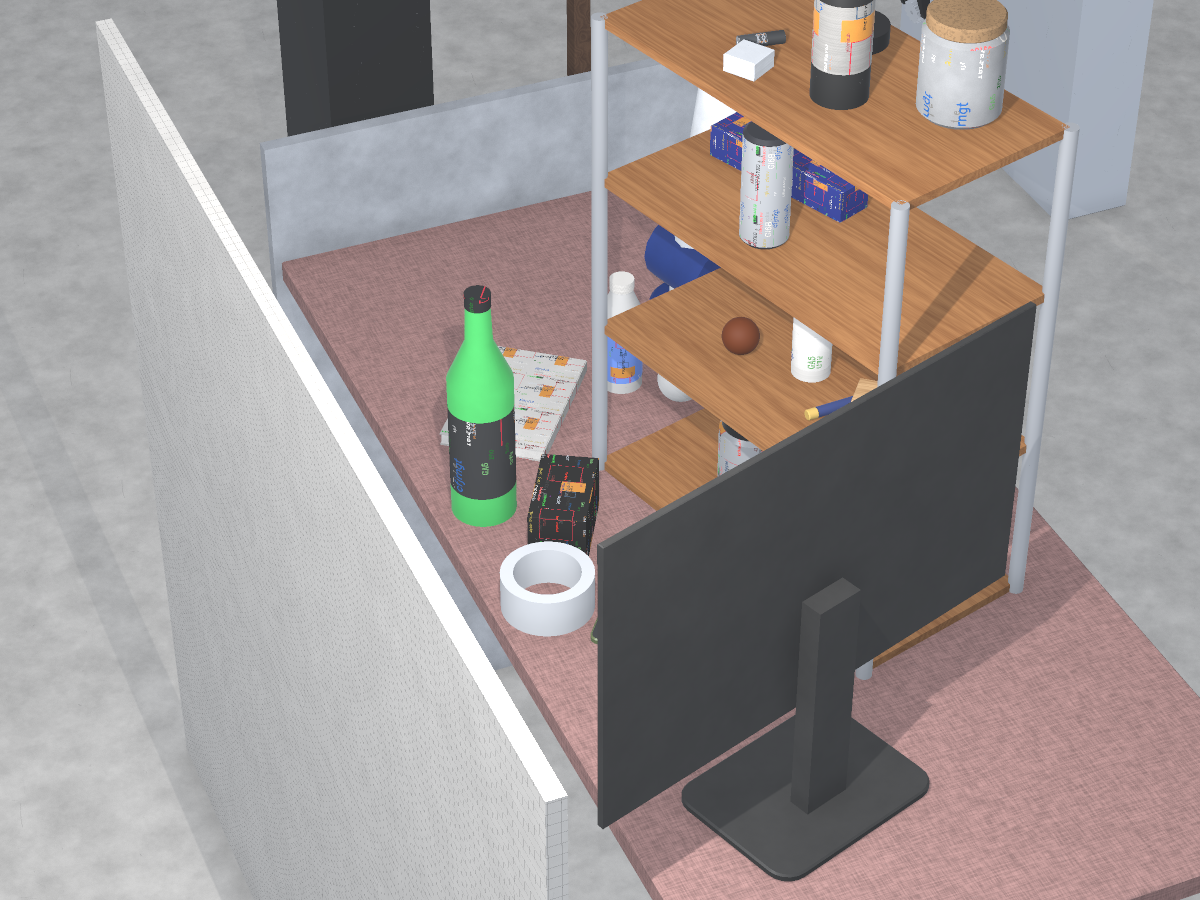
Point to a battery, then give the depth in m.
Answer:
(764,38), 2.881 m

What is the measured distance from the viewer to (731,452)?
3.209 meters

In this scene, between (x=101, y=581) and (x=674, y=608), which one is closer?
(x=674, y=608)

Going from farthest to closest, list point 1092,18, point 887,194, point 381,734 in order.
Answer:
point 1092,18
point 381,734
point 887,194

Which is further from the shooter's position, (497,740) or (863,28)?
(863,28)

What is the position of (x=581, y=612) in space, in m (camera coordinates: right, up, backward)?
(-0.020, -0.178, -3.072)

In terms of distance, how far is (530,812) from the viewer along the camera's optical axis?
2379 mm

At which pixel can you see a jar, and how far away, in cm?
(963,63), 270.9 cm

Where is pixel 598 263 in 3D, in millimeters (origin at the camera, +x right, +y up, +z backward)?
(-2, 208, -3122)

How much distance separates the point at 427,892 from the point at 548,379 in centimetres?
80.2

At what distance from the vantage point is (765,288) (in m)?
2.891

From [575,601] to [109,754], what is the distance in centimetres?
128.1

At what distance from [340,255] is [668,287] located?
446 millimetres

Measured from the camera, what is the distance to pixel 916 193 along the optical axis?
2670 millimetres

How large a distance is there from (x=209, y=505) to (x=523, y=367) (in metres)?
0.422

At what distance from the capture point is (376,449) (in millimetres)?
3895

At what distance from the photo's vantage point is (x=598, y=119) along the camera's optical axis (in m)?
3.007

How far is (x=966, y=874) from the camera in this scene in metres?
2.791

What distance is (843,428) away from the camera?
260.0 centimetres
